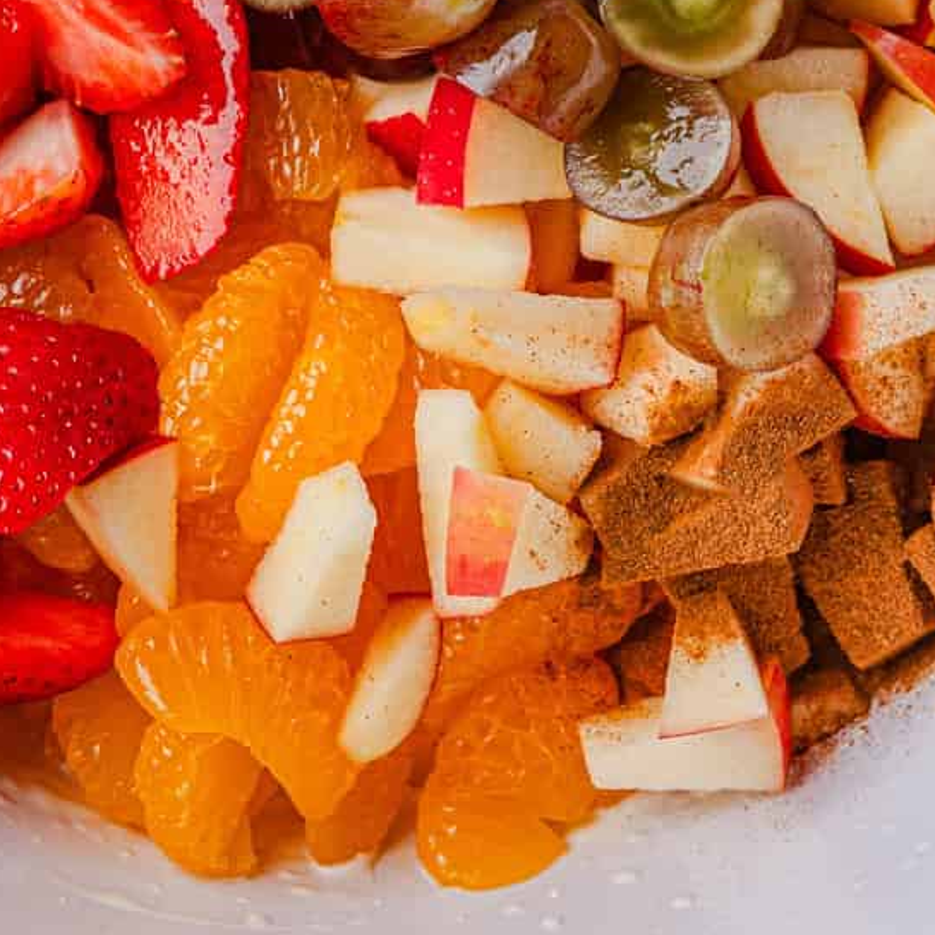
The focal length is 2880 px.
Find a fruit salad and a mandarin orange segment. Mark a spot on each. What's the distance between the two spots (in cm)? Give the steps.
Fruit salad: pixel (398, 74), depth ≈ 34.1 cm
Mandarin orange segment: pixel (235, 367), depth ≈ 33.4 cm
Difference across the image ≈ 3.9 cm
Depth difference = 34.1 − 33.4 = 0.7 cm
Distance = √(difference across the image² + depth difference²) = √(3.9² + 0.7²) = 4.0 cm
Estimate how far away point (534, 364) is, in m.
0.340
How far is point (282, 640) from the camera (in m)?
0.335
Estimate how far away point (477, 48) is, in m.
0.326
